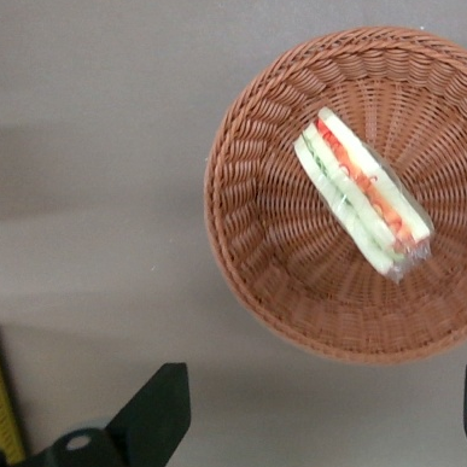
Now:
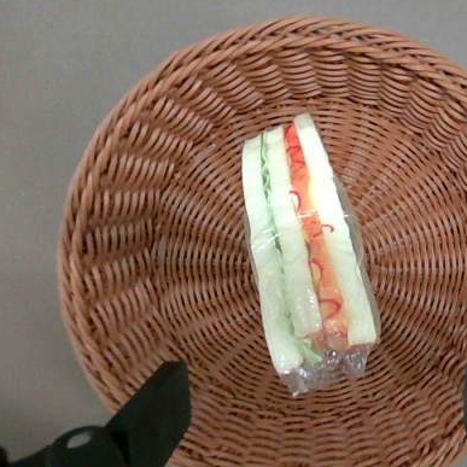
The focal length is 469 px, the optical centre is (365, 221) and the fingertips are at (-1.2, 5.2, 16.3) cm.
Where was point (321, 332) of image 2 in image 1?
[397, 242]
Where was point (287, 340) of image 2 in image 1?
[380, 254]
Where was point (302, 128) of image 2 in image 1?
[326, 118]
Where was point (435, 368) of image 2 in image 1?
out of view
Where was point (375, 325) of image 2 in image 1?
[428, 224]
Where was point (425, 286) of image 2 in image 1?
[455, 183]
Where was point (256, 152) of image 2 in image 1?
[304, 148]
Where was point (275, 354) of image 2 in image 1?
[376, 264]
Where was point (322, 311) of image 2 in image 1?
[392, 230]
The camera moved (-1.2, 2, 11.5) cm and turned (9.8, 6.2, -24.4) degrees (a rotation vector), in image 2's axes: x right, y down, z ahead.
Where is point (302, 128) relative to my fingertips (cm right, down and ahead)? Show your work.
Match in image 1: (326, 118)
Lens distortion: small
Corrected for the turn = (326, 118) rotated by (-9.8, -6.2, 24.4) degrees = (306, 180)
Shift in y = 180 − 128 = 52 px
Pixels from centre = 180 − 221 = -41 px
Depth = (focal length × move down − pixels from centre × move ahead) ÷ shift = (469 × 2 − (-41) × 11.5) ÷ 52 = (938 − (-471.5)) ÷ 52 = 1409.5 ÷ 52 = 27.1 cm
Right of the camera = (x − centre x) × depth ÷ focal length = (302 − 365) × 27.1 ÷ 469 = -3.6 cm
Down from the camera = (y − centre y) × depth ÷ focal length = (128 − 221) × 27.1 ÷ 469 = -5.4 cm
Offset = (right, down, depth) − fingertips = (-3.6, -5.4, 27.1) − (-1.2, 5.2, 16.3) = (-2.4, -10.6, 10.8) cm
Would the fingertips close on that exact spot? no
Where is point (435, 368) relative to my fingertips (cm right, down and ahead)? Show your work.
Match in image 1: out of view, so can't triangulate
Estimated depth ≈ 32.6 cm
Right of the camera = (x − centre x) × depth ÷ focal length = (435 − 365) × 32.6 ÷ 469 = 4.9 cm
Down from the camera = (y − centre y) × depth ÷ focal length = (368 − 221) × 32.6 ÷ 469 = 10.2 cm
Offset = (right, down, depth) − fingertips = (4.9, 10.2, 32.6) − (-1.2, 5.2, 16.3) = (6.1, 5.0, 16.3) cm
Would the fingertips close on that exact spot? no
